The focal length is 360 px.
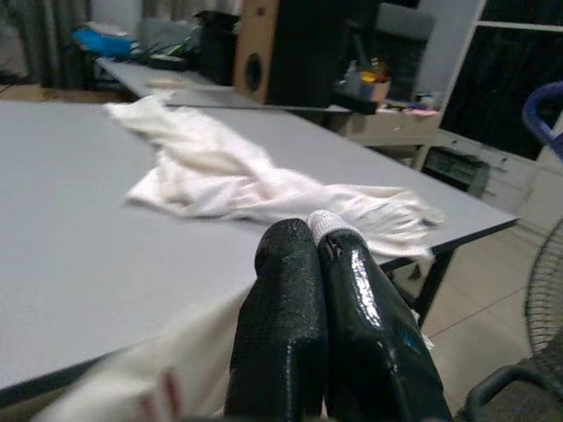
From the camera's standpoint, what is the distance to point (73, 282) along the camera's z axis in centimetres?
28.1

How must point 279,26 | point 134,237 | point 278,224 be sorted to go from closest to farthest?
point 278,224
point 134,237
point 279,26

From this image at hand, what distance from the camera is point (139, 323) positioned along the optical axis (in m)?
0.257

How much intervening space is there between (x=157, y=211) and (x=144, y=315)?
15.0 centimetres

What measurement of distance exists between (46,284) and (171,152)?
0.834ft

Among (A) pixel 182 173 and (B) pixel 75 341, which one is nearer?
(B) pixel 75 341

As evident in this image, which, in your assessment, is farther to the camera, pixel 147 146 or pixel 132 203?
pixel 147 146

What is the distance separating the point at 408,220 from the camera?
401 millimetres

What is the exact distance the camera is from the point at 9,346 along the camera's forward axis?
0.228m

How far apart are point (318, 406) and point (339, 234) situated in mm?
35

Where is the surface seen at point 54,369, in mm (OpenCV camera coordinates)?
(-144, 100, 220)

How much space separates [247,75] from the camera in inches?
44.07

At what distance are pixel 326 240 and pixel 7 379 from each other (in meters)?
0.239

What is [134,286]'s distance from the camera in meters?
0.286

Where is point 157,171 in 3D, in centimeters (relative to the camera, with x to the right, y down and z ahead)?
(-15.7, -4.9, 44.1)

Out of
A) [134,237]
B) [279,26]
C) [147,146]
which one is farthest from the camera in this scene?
[279,26]

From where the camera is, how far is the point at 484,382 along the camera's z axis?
567mm

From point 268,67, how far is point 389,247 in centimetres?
78.3

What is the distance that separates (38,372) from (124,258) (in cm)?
11.2

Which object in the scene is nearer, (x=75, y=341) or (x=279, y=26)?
(x=75, y=341)

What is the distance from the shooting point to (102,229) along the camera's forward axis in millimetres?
345

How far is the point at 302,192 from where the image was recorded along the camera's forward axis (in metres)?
0.407

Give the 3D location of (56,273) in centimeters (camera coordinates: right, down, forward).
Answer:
(-18.4, 5.1, 28.5)
